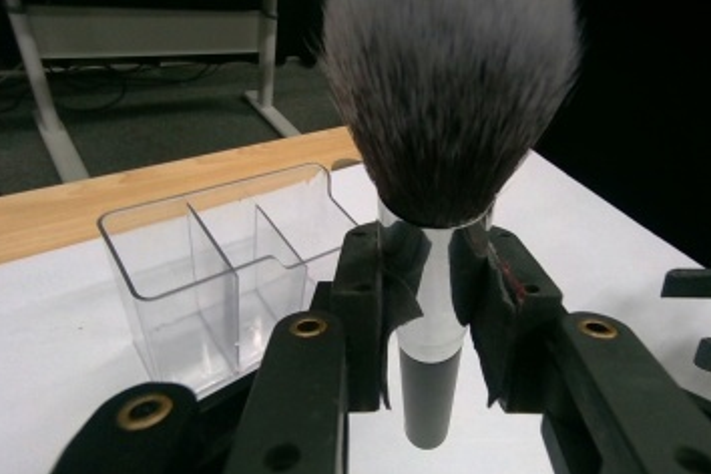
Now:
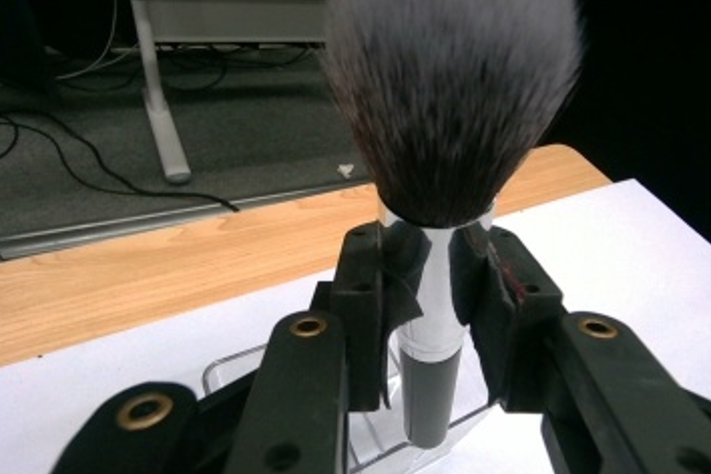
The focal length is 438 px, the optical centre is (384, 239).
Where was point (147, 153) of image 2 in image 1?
[45, 175]
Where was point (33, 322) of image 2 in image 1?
out of view
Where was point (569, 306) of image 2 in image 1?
hidden
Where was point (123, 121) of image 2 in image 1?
[12, 144]
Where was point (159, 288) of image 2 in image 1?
[60, 232]
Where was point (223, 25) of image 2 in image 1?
[118, 40]
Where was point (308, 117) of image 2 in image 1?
[218, 129]
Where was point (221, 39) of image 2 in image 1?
[119, 54]
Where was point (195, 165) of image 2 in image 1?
hidden
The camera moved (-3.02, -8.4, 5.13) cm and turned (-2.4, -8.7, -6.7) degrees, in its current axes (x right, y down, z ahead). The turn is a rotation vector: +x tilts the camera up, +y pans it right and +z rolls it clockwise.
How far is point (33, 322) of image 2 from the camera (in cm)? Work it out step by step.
Match in image 1: out of view, so can't triangulate
Estimated depth: about 28.8 cm
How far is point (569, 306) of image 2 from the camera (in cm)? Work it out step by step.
Match in image 1: hidden, so can't triangulate
Estimated depth: about 37.0 cm
